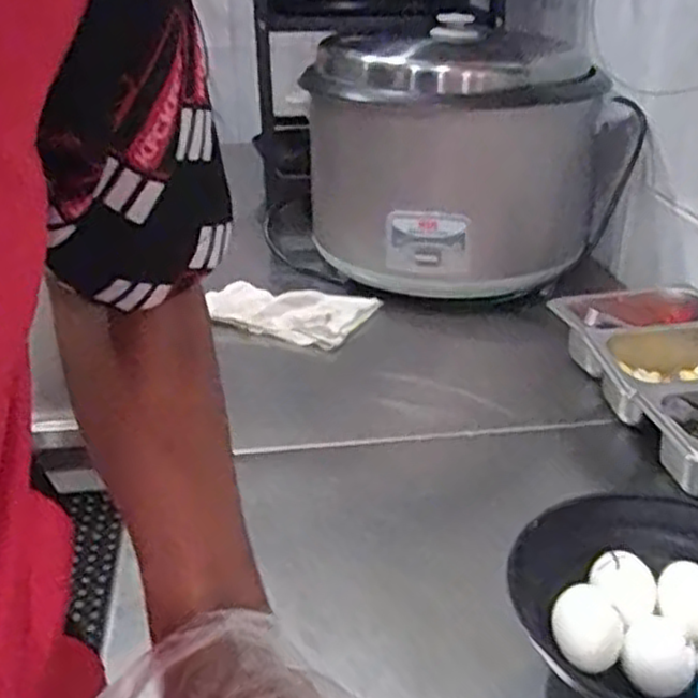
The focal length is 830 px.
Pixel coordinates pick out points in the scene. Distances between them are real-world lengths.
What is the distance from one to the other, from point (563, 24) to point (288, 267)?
54.4cm

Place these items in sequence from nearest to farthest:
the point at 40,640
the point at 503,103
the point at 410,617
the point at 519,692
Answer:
the point at 40,640
the point at 519,692
the point at 410,617
the point at 503,103

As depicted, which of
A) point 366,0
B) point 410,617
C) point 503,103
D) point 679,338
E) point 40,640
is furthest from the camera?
point 366,0

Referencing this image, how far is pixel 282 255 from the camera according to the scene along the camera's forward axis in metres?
1.14

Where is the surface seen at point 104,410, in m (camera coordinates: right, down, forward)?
(-0.114, 0.029, 0.389)

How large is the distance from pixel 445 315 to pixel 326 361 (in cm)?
18.6

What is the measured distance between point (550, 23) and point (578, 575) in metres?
0.99

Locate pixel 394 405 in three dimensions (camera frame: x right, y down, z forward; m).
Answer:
(0.044, 0.056, 0.811)

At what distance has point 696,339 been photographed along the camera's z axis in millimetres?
781

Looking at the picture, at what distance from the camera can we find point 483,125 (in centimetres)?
92.7

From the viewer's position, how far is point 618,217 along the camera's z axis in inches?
41.23

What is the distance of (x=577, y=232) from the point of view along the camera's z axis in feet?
3.68

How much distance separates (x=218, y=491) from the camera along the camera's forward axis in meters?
0.38

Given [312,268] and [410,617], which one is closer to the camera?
[410,617]

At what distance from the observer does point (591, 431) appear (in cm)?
75.2

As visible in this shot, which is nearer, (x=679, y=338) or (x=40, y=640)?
(x=40, y=640)

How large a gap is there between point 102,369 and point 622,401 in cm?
49.7

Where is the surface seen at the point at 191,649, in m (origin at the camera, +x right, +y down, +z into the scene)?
(-0.060, 0.114, 0.313)

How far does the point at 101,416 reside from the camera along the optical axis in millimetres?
392

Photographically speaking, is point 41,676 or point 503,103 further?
point 503,103

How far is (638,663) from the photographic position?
0.47 meters

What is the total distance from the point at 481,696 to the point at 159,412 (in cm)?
27.3

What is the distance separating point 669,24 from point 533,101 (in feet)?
0.59
